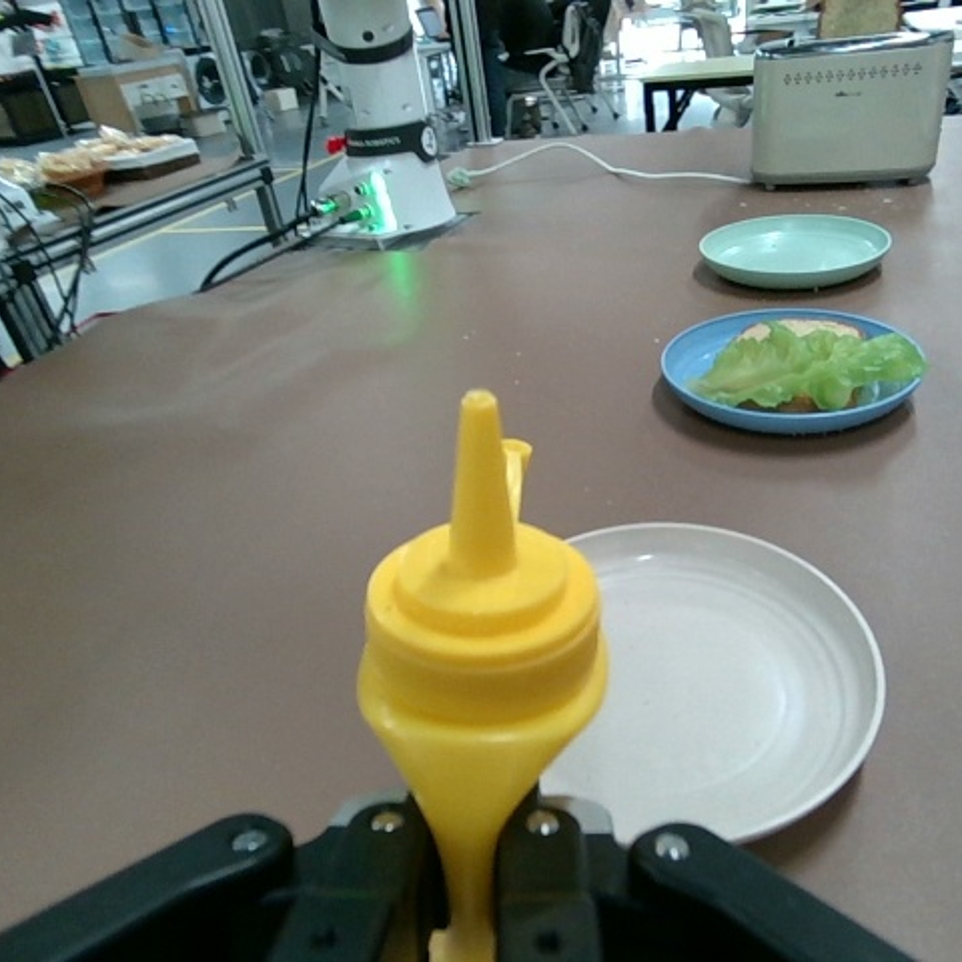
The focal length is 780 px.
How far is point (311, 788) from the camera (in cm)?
35.1
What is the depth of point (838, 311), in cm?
73.8
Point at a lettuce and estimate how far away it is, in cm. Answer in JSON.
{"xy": [820, 365], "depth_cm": 56.7}
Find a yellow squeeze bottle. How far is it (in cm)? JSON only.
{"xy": [486, 656], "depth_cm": 11.1}
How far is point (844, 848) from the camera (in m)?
0.30
